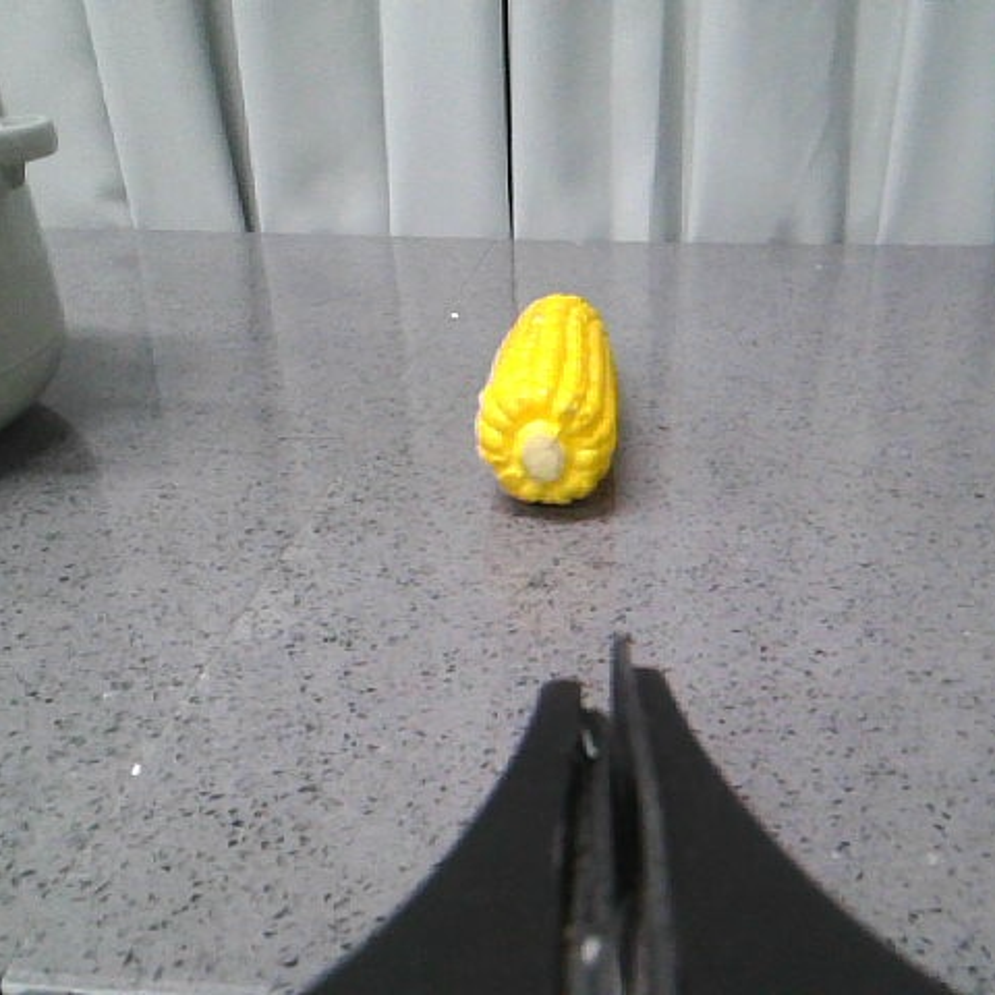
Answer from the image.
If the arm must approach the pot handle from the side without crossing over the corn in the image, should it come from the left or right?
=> Left.
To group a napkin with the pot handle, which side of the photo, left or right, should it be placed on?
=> Left.
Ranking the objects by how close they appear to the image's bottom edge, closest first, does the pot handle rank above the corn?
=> No.
